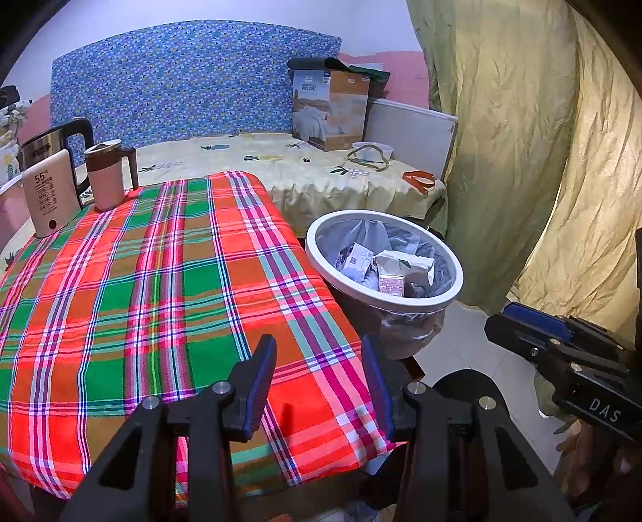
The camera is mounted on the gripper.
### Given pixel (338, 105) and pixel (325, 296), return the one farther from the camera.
Pixel (338, 105)

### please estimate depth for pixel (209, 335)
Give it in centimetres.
Approximately 19.9 centimeters

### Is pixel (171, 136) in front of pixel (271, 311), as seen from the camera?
No

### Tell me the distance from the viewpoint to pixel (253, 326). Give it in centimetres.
Approximately 21.6 centimeters

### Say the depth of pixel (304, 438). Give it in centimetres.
Approximately 14.5 centimeters

